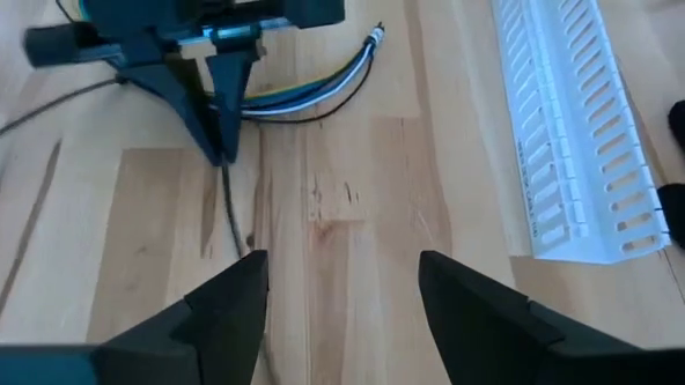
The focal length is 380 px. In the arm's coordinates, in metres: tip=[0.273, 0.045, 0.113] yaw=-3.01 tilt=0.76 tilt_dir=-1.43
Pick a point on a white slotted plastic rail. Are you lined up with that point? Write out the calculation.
White slotted plastic rail: at (594, 208)
Spot straight below the gripper: (333, 320)
Error right in the image ≈ 0.159 m
Error up in the image ≈ 0.063 m
Image right, in the arm's axes = (cos(yaw), sin(yaw)) = (cos(-3.01), sin(-3.01)) = (-0.991, -0.131)
Image up, in the arm's axes = (-sin(yaw), cos(yaw)) = (0.131, -0.991)
Move = error right × image right + error up × image up = 0.159 × (-0.991, -0.131) + 0.063 × (0.131, -0.991) = (-0.149, -0.083) m
New position = tip + move = (0.273, 0.045) + (-0.149, -0.083) = (0.124, -0.038) m
Distance to move = √((-0.149)² + (-0.083)²) = 0.171 m
Lined up (within 0.02 m)? 0.171 ≥ 0.02, so no
